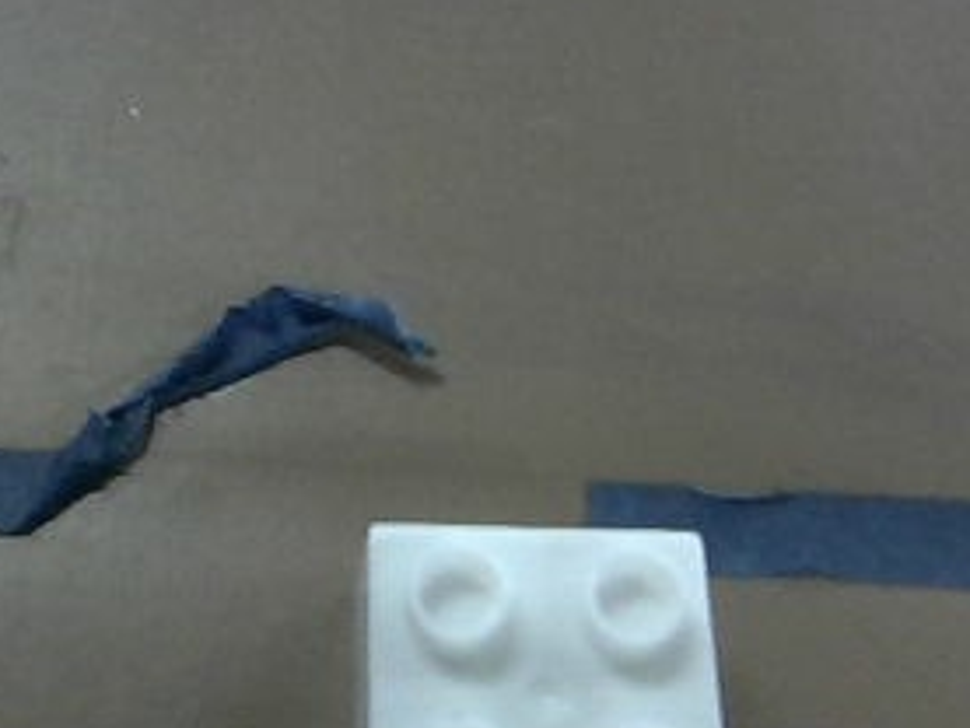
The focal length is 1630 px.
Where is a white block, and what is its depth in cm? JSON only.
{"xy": [541, 663], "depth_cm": 14.8}
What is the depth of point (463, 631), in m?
0.146
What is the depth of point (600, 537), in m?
0.155
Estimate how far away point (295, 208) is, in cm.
19.5
